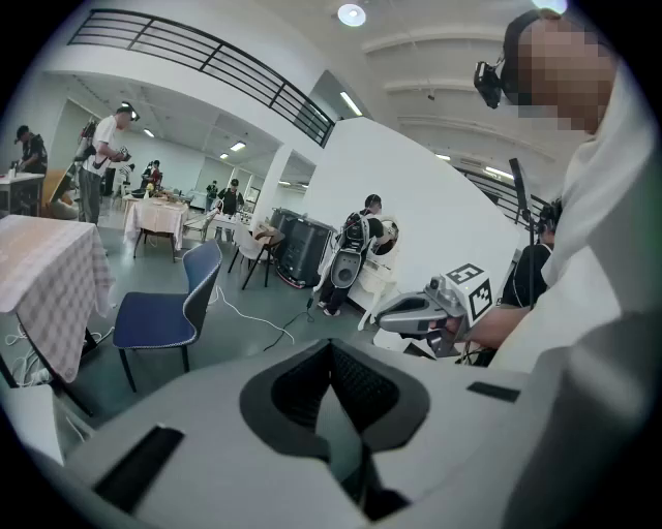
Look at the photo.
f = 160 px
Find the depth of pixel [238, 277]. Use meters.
2.00
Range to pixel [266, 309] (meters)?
1.64
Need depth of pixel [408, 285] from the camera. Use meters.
2.07
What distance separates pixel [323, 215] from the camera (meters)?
3.07
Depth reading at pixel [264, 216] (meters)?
3.19
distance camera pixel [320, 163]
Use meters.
3.33
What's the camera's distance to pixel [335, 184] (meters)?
2.96
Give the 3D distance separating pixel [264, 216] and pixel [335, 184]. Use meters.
1.67
